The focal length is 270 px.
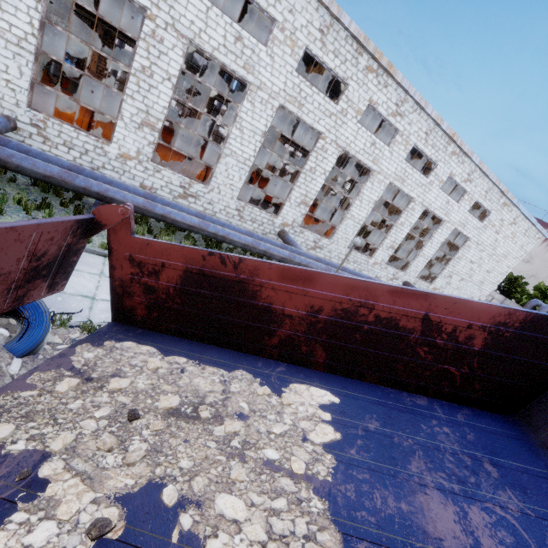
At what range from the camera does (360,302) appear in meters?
3.31

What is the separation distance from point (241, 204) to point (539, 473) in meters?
14.7

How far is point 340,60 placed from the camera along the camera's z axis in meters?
13.3

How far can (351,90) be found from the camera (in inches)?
559

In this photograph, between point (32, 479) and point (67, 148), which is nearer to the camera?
point (32, 479)

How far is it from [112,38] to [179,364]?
1233 inches

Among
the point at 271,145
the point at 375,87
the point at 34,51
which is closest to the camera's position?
the point at 34,51

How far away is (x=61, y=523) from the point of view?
1770 millimetres

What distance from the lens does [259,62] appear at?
40.2 ft

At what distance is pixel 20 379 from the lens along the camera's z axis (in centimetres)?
286

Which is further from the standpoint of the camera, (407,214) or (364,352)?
(407,214)

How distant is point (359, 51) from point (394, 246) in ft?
42.4

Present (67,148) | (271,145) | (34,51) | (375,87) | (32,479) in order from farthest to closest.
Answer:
(271,145), (375,87), (67,148), (34,51), (32,479)

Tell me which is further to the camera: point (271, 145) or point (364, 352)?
point (271, 145)

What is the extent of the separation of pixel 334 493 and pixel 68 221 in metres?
3.93

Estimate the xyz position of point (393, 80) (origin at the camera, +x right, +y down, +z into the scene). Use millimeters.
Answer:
(6406, -10356, 14695)

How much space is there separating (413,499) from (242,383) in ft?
6.18

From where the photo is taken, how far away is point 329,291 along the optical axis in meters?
3.35

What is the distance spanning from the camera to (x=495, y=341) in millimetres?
3141

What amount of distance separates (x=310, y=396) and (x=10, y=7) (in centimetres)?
1498

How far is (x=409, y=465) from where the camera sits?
100 inches

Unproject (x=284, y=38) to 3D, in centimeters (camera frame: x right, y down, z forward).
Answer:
(47, -1037, 1209)

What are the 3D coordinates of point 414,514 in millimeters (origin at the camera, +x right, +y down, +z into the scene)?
(1107, 1888, 2154)
